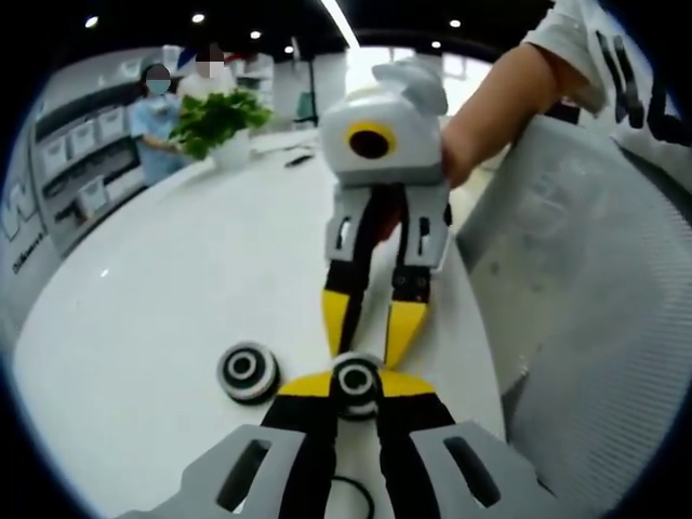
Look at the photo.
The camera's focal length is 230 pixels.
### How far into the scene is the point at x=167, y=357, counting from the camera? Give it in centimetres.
14.0

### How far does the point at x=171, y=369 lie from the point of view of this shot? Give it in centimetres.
13.2

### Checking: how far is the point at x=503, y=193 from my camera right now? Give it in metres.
0.209

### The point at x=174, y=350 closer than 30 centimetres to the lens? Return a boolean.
true

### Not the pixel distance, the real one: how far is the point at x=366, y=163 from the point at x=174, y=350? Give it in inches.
8.5

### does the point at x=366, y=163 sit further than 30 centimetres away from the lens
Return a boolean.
false

